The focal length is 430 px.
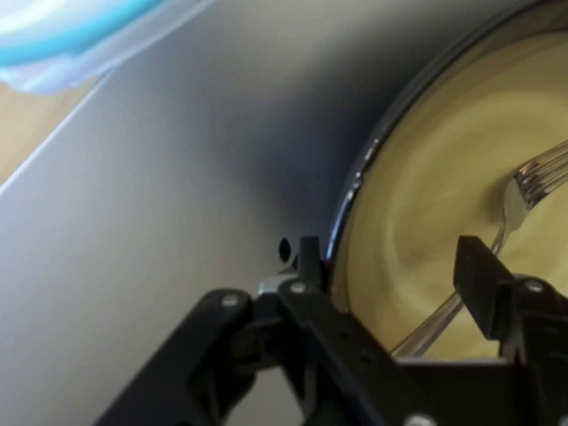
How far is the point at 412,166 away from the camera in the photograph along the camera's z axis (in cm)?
17.9

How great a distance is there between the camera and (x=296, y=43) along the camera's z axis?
0.572 feet

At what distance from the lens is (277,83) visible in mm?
178

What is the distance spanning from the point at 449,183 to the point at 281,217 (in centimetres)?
7.6

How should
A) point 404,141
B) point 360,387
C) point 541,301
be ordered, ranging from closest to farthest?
point 360,387 < point 541,301 < point 404,141

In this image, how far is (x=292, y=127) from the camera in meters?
0.186

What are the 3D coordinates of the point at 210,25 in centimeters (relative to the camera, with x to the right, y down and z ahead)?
(-2.8, -7.1, 16.7)

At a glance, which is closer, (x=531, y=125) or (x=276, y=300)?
(x=276, y=300)

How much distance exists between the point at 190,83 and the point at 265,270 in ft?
0.293

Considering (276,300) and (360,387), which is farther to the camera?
(276,300)

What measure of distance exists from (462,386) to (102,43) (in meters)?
0.107

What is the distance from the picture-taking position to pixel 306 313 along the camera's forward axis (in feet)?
0.356

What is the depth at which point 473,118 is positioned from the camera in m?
0.176

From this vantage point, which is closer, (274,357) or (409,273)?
(274,357)

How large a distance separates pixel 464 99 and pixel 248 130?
8.9 cm

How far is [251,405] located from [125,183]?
13.6 centimetres

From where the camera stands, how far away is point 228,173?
18.7 centimetres

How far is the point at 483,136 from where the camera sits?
182mm

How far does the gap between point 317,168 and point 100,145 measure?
3.48 inches

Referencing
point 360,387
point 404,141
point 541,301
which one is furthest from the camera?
point 404,141

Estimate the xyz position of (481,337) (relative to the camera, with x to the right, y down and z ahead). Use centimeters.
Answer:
(9.8, 6.1, 20.8)

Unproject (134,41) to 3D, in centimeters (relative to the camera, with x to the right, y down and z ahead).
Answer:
(-3.5, -4.1, 10.5)

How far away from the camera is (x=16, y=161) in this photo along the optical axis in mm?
178
